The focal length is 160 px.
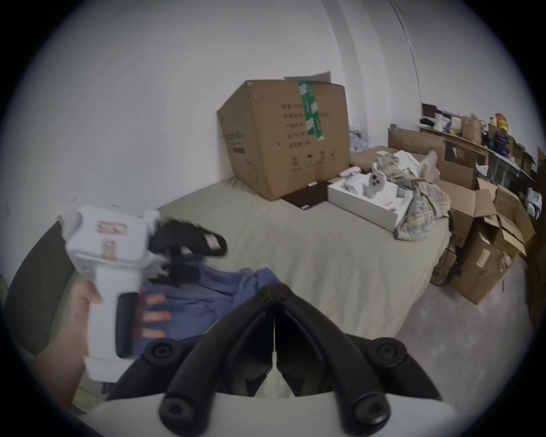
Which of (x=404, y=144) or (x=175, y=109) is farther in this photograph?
(x=404, y=144)

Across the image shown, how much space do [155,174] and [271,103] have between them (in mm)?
868

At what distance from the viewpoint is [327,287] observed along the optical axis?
306 millimetres

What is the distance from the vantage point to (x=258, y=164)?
0.654 m

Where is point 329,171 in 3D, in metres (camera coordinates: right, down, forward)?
(0.289, -0.241, 0.774)

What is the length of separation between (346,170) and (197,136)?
96.0 cm

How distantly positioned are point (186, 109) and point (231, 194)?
680mm

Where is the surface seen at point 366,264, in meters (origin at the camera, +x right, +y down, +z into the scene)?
(0.219, 0.107, 0.328)

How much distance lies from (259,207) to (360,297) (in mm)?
492

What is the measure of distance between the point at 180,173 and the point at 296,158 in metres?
0.795

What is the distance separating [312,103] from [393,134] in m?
0.895

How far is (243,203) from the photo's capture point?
71.2 centimetres

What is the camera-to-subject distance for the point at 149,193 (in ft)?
2.910

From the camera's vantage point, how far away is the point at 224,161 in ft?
3.551

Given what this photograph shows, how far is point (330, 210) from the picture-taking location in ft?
1.784

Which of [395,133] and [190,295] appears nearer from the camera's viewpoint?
[190,295]

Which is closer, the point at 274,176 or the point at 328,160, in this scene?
the point at 274,176

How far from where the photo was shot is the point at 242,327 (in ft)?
0.209

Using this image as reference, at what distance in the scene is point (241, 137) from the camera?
70.3cm

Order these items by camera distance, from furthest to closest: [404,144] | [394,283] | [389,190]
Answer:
[404,144], [389,190], [394,283]

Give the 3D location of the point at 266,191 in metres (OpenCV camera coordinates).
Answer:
(-0.026, -0.117, 0.682)

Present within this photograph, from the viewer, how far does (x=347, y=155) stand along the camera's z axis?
0.793 meters

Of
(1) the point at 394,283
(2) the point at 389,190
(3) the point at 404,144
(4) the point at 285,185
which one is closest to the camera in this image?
(1) the point at 394,283
